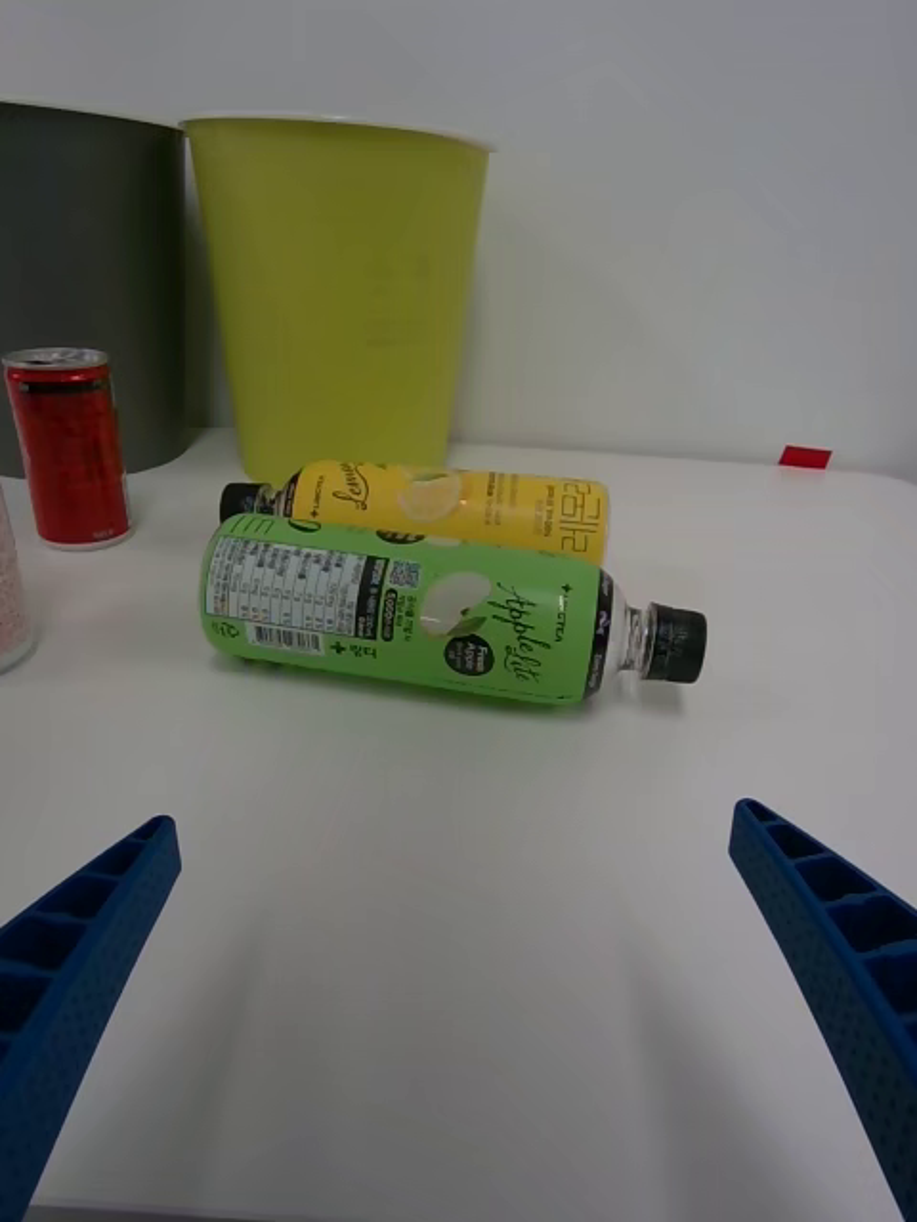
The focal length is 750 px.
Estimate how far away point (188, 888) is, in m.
0.225
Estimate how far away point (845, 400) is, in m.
0.664
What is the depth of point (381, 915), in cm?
22.1
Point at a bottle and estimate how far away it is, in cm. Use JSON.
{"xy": [348, 600], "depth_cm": 29.5}
